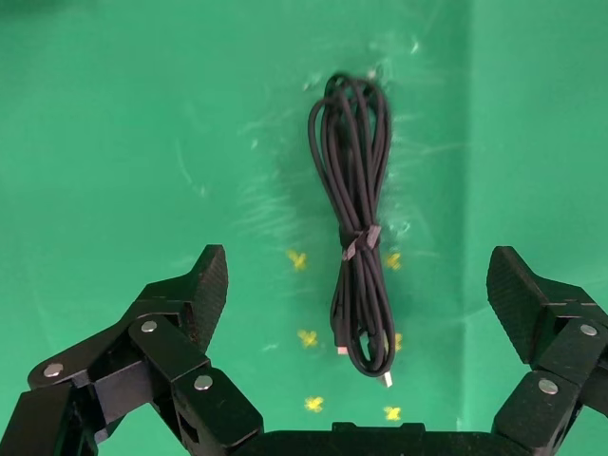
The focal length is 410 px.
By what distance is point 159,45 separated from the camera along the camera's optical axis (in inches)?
10.14

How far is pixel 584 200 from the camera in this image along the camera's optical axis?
0.743 ft

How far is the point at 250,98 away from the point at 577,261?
0.221 metres

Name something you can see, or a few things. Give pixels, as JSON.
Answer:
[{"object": "cable", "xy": [359, 191]}]

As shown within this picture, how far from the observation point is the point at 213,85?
0.842ft

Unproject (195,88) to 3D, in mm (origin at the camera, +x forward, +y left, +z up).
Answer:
(260, 66, 85)

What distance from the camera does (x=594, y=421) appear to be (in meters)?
0.263

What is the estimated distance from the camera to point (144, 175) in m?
0.283

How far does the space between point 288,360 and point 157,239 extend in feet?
0.413

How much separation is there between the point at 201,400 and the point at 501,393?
0.841 feet

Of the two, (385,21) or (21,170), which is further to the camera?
(21,170)

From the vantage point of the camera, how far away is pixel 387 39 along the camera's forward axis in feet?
0.746

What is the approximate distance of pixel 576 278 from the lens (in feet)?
0.784

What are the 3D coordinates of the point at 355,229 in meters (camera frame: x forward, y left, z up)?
(0.246, -0.031, -0.001)

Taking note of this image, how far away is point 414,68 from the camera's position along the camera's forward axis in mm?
228

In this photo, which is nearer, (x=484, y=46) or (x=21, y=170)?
(x=484, y=46)

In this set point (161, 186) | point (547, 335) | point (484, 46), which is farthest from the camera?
point (161, 186)

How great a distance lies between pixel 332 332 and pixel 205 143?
15.1 centimetres
